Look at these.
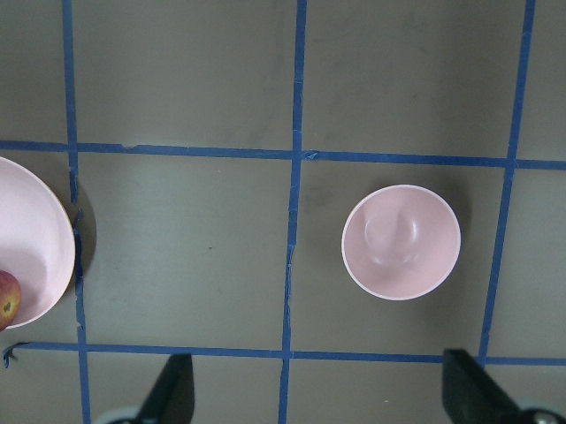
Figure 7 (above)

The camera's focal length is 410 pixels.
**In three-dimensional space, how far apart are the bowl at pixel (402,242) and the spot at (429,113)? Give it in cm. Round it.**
about 14 cm

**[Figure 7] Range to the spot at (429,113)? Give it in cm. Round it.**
about 44 cm

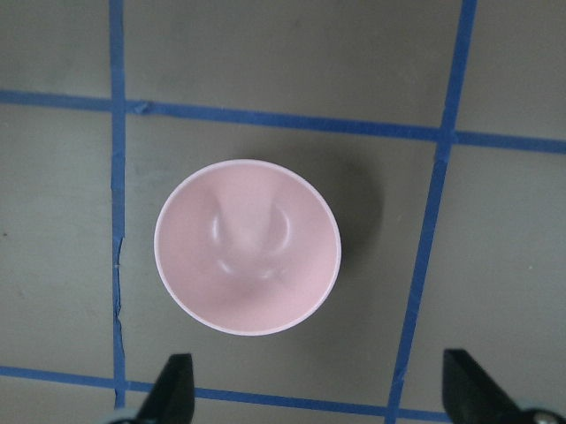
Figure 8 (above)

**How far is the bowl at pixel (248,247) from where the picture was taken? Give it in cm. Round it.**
about 32 cm

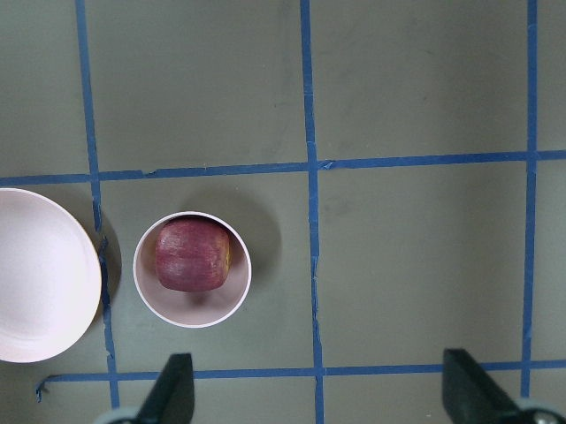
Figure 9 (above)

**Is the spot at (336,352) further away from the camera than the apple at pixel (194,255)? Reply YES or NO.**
YES

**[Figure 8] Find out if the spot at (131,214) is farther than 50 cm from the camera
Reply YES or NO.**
NO

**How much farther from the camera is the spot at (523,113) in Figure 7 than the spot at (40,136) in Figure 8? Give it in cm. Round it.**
14 cm

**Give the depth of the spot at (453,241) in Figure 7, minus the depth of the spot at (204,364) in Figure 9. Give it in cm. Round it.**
-6 cm

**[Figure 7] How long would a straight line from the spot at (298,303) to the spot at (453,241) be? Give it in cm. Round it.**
about 18 cm

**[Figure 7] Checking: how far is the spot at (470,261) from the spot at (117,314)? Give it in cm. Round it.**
about 41 cm

